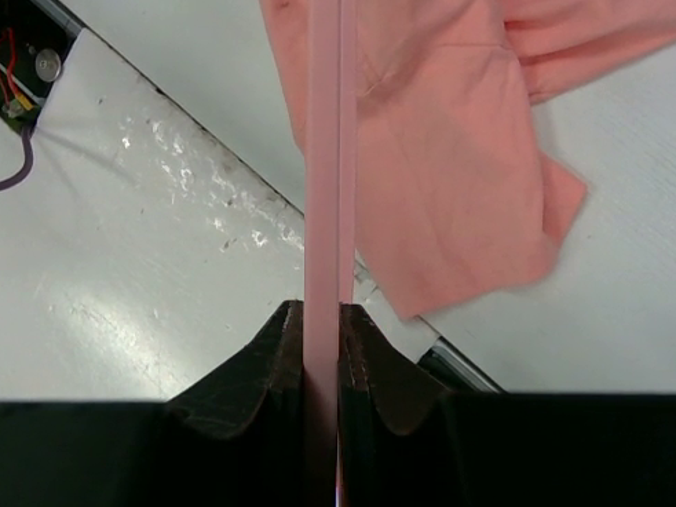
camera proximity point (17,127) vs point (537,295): point (537,295)
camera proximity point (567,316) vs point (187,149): point (567,316)
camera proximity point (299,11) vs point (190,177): point (299,11)
